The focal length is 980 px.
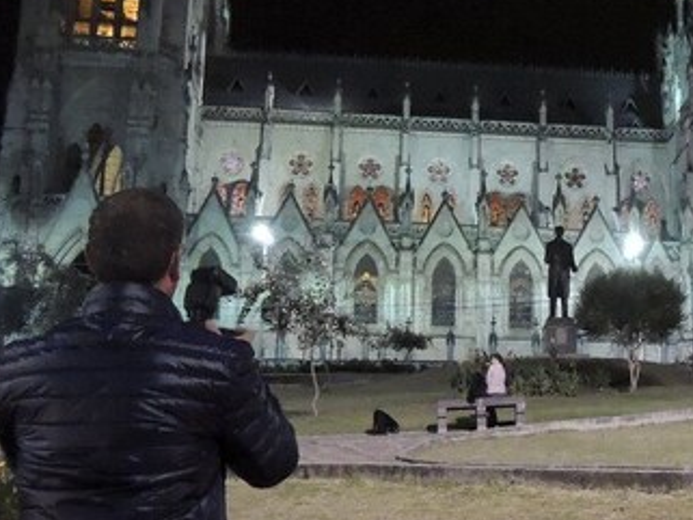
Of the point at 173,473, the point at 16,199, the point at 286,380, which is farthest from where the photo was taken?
the point at 16,199

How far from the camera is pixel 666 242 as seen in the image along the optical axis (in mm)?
59305

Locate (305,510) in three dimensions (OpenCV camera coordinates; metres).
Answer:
(-0.45, 2.84, 11.06)

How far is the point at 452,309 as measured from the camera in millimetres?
57704

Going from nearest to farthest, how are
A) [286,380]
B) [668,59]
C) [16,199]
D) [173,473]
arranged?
[173,473]
[286,380]
[16,199]
[668,59]

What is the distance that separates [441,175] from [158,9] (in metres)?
20.7

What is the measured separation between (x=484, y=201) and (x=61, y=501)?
5982 cm

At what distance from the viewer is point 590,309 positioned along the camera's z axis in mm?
46466

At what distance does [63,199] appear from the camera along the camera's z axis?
2227 inches

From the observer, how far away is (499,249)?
57.9 metres

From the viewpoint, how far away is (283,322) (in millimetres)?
30417

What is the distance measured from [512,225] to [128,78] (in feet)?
78.5

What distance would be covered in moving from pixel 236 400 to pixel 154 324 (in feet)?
0.93

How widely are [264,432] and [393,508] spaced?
8735 millimetres

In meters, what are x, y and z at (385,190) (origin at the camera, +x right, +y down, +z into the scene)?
(2.79, -4.61, 67.10)

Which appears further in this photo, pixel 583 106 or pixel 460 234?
pixel 583 106

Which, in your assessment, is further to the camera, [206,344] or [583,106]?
[583,106]

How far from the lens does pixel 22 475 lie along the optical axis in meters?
2.48

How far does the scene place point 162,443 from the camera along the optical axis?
2.42m

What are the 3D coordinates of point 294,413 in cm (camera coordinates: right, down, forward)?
(-141, 437, 2803)

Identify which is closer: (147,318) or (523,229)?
(147,318)

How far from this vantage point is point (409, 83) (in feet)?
247

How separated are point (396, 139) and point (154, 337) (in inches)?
2620
